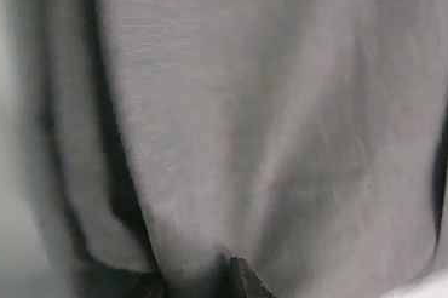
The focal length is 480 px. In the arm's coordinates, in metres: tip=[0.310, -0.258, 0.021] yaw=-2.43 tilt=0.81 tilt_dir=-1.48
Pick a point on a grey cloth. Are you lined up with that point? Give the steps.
Grey cloth: pixel (340, 104)
Where the gripper would land, going straight down: (197, 267)
Error right in the image ~ 0.067 m
Error up in the image ~ 0.049 m
Image right, in the arm's axes = (cos(yaw), sin(yaw)) = (cos(-2.43), sin(-2.43)) = (-0.757, -0.653)
Image up, in the arm's axes = (-sin(yaw), cos(yaw)) = (0.653, -0.757)
Move = error right * image right + error up * image up = 0.067 * (-0.757, -0.653) + 0.049 * (0.653, -0.757) = (-0.019, -0.081) m
Goal = tip + move = (0.310, -0.258) + (-0.019, -0.081) = (0.291, -0.339) m
Distance to move = sqrt((-0.019)**2 + (-0.081)**2) = 0.083 m
Lined up (within 0.02 m)? 0.083 >= 0.02, so no
